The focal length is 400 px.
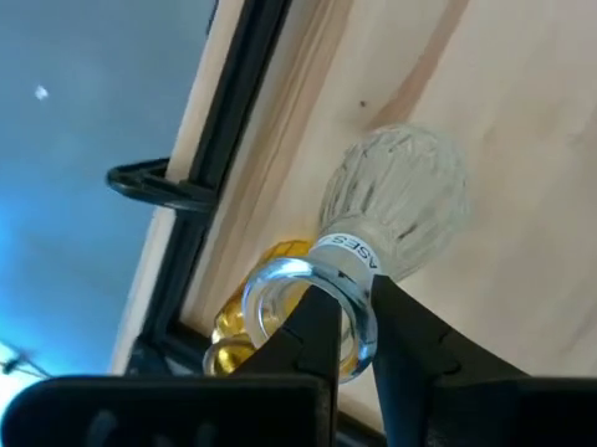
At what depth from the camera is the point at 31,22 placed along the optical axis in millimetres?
1344

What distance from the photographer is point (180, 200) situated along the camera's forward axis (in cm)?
26.1

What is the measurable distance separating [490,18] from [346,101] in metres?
0.090

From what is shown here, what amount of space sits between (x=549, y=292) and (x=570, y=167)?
7.7 centimetres

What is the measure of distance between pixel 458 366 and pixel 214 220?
0.829 ft

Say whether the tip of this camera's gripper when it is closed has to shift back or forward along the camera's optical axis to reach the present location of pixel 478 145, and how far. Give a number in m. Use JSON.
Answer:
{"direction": "forward", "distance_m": 0.122}

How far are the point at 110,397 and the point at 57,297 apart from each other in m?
1.873

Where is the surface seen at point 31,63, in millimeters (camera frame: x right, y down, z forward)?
(-887, -532, 1386)

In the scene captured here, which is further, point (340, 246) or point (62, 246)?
point (62, 246)

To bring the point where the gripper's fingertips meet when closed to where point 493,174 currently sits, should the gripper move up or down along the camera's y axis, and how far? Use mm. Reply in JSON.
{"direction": "up", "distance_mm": 49}

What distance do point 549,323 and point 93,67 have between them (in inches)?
57.27

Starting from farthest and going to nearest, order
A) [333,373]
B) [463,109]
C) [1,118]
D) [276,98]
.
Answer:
[1,118], [276,98], [463,109], [333,373]

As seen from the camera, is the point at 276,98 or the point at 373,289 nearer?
the point at 373,289

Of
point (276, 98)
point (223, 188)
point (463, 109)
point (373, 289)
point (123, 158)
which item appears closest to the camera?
point (373, 289)

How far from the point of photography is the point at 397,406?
0.263 ft

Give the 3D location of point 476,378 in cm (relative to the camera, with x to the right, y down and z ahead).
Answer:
(2.6, 2.2, 5.6)

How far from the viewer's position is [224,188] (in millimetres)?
286

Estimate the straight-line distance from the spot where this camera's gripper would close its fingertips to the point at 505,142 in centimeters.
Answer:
17.0

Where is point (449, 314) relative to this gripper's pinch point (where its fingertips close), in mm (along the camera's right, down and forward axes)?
(84, 41, 152)

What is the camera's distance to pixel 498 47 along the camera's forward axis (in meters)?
0.215

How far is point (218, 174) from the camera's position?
27.1cm

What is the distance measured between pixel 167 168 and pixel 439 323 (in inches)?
9.93

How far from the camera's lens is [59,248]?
5.134 feet

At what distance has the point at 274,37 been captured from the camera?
0.249m

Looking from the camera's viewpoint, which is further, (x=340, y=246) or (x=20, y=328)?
(x=20, y=328)

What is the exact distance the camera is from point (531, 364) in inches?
9.92

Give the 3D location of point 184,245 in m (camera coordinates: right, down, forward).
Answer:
(-0.080, 0.016, 0.290)
